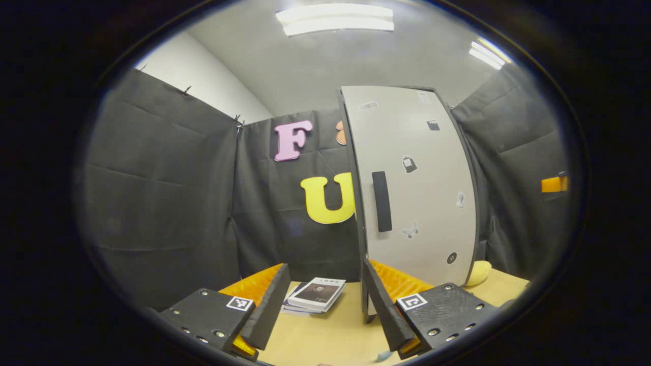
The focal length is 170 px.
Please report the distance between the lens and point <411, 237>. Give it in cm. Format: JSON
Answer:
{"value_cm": 40}
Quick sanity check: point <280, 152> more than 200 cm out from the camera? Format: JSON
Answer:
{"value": false}
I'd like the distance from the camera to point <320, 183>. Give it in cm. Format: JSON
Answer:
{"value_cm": 106}
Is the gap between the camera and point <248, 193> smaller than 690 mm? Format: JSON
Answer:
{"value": false}
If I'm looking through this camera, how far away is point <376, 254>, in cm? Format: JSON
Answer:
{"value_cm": 41}
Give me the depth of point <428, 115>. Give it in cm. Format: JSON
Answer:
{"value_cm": 46}
